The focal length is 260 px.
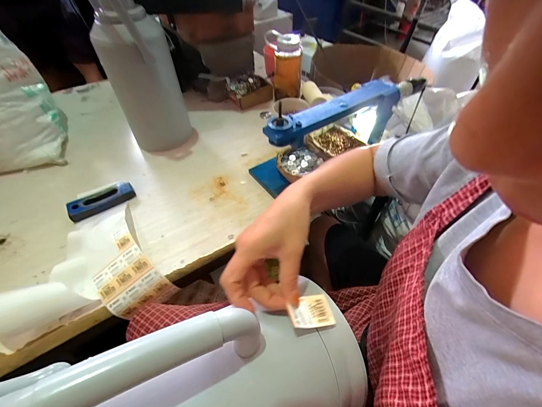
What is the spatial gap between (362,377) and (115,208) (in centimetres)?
57.5

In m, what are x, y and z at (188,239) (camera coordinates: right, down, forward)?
(-0.177, 0.077, 0.554)

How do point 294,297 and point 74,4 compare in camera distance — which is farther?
point 74,4

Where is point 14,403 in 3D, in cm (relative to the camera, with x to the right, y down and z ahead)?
(-14.6, 11.3, 14.7)

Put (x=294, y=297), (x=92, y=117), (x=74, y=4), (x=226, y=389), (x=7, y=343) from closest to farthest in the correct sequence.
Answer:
(x=226, y=389) → (x=294, y=297) → (x=7, y=343) → (x=92, y=117) → (x=74, y=4)

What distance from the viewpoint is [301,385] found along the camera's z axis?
0.248 m

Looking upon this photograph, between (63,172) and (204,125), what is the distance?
41.6 cm

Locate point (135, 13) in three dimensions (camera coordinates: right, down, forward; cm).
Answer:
(-27.2, -38.1, 51.7)

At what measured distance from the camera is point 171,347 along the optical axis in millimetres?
183

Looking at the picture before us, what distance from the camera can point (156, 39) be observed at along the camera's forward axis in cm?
58.6

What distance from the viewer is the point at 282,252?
26.8cm

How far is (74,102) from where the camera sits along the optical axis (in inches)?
35.06

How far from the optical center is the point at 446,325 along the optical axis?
0.201m

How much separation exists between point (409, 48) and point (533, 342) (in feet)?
8.081

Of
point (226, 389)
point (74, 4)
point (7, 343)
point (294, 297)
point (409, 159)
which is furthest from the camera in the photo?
point (74, 4)

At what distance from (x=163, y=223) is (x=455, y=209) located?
0.539 m

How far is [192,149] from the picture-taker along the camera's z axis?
0.768 m

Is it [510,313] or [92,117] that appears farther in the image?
[92,117]

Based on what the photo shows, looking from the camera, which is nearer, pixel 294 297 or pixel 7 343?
pixel 294 297

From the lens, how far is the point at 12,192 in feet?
2.109

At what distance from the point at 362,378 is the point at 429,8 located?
2511 mm

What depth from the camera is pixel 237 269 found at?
25.3 centimetres

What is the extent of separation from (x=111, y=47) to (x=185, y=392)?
0.630 meters
